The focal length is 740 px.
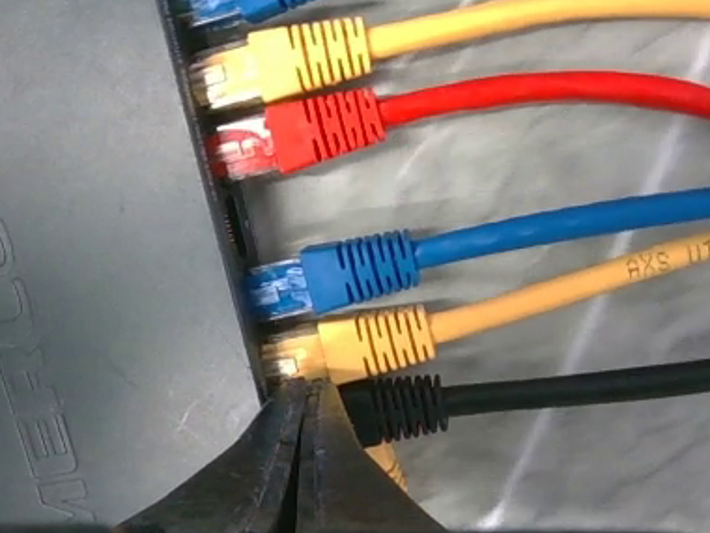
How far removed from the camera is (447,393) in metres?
0.15

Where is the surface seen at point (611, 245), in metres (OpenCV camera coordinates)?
(0.053, -0.004, 0.154)

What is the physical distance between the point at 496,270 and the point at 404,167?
29 millimetres

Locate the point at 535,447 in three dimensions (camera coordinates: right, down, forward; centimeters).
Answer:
(4.0, 4.1, 16.3)

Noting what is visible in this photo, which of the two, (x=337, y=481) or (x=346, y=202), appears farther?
(x=346, y=202)

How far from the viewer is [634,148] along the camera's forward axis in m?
0.15

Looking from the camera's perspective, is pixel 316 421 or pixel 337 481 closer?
pixel 337 481

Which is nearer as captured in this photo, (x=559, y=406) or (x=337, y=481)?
(x=337, y=481)

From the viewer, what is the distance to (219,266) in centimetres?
14.2

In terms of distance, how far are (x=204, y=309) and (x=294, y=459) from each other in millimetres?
51

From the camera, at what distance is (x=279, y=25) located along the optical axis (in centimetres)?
15.6

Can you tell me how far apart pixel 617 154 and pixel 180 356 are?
0.318 ft

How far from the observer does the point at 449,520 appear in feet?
0.56

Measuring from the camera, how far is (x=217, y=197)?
0.470 ft

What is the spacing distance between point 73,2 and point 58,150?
0.03 m

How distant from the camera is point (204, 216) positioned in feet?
0.46

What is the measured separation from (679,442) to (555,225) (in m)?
0.06

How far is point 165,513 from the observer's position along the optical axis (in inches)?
3.18

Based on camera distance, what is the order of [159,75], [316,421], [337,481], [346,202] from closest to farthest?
1. [337,481]
2. [316,421]
3. [159,75]
4. [346,202]

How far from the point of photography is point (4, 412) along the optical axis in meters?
0.15

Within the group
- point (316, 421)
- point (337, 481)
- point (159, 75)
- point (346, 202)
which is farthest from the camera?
point (346, 202)

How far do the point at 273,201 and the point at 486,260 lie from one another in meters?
0.05

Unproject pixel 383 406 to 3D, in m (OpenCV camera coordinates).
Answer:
(0.006, 0.028, 0.147)
